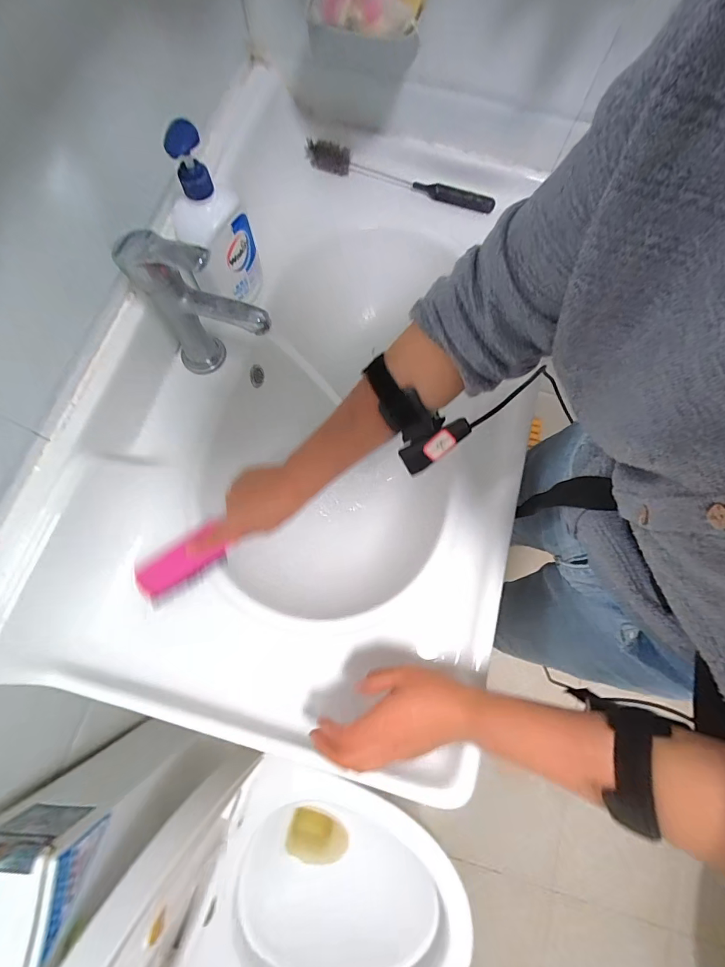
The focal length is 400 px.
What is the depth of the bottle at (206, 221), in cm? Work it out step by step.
Opposite edges: (167, 127), (254, 303)
Actual span across the line of sight ≈ 22.5 cm
Apparent span = √((254 − 167)² + (303 − 127)²) = 196 px
Depth = focal length × actual span ÷ apparent span = 400 × 22.5 ÷ 196 = 45.9 cm
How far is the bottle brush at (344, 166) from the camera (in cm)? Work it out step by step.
Opposite edges: (305, 149), (492, 211)
Actual span across the line of sight ≈ 30.4 cm
Apparent span = √((492 − 305)² + (211 − 149)²) = 197 px
Depth = focal length × actual span ÷ apparent span = 400 × 30.4 ÷ 197 = 61.7 cm
